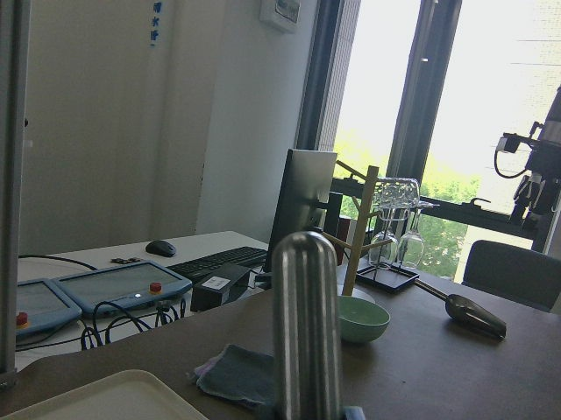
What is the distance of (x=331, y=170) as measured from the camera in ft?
4.481

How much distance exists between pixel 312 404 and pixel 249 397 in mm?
486

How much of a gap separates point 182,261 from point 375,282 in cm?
65.0

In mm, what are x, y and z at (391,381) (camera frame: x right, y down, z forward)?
(184, 284, 680)

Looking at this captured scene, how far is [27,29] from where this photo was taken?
0.439 m

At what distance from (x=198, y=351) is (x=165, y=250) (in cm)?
78.9

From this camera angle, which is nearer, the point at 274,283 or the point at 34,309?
the point at 274,283

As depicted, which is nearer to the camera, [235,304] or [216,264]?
[235,304]

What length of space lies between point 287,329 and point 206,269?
1.186 m

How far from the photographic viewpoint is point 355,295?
40.11 inches

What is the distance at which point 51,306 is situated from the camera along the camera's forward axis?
88.0 cm

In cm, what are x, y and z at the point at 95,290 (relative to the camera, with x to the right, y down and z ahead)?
(-45.7, 19.4, 100.3)

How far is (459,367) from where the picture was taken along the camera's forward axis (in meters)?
0.764

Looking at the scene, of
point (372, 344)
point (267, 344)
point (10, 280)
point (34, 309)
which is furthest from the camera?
point (34, 309)

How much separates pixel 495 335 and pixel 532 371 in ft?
0.446

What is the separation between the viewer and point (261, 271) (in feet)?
4.564

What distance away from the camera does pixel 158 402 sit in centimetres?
53.8

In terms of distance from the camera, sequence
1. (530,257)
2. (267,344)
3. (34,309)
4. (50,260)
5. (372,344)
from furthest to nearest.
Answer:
(530,257)
(50,260)
(34,309)
(372,344)
(267,344)

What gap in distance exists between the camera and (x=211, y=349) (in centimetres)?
68.9

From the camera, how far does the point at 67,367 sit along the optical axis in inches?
22.65

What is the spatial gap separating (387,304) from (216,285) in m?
0.435

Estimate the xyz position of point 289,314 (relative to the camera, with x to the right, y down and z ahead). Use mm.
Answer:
(3, 33, 132)

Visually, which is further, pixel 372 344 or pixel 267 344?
pixel 372 344
